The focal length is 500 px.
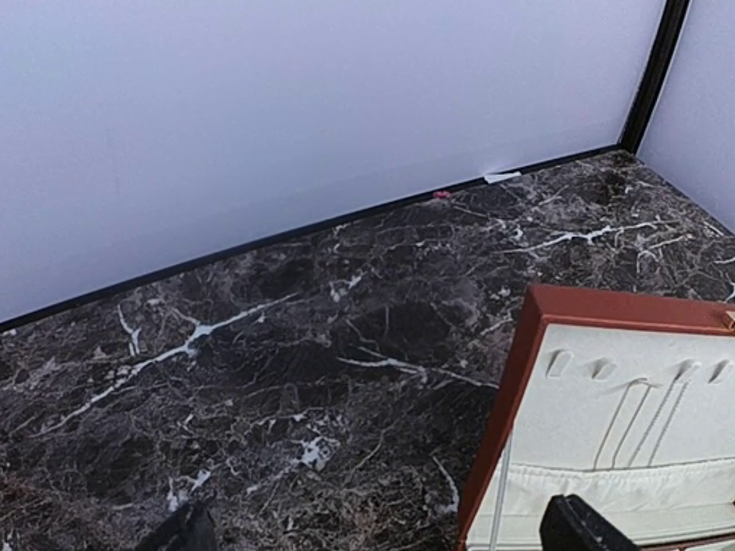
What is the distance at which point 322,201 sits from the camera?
582mm

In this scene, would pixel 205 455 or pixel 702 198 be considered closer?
pixel 205 455

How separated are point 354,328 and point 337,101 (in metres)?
0.237

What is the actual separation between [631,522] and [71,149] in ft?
1.774

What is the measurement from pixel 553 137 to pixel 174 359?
632 millimetres

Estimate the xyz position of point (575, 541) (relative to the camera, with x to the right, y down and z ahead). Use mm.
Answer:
(39, 51, 79)

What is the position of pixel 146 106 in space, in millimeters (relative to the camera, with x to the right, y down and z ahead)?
(-200, -153, 400)

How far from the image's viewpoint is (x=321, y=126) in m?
0.512

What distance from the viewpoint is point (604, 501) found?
267mm

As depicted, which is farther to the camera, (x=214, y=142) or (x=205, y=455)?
(x=214, y=142)

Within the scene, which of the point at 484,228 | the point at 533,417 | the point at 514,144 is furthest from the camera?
the point at 514,144

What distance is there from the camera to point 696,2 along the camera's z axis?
61.0 centimetres

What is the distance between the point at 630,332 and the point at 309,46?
38.6 cm

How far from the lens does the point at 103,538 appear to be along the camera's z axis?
300mm

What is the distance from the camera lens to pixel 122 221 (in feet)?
1.510

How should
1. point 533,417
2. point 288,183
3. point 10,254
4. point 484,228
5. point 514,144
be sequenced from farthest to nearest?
point 514,144 > point 484,228 > point 288,183 > point 10,254 > point 533,417

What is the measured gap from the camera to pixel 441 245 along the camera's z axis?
559mm

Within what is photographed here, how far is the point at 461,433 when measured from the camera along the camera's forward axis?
15.44 inches

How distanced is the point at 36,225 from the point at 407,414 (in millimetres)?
393

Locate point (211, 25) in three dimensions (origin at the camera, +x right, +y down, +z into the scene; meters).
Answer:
(-0.137, -0.219, 0.383)

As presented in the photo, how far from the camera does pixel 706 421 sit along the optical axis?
0.240m

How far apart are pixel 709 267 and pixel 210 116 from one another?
0.647m

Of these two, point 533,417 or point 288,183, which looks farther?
point 288,183
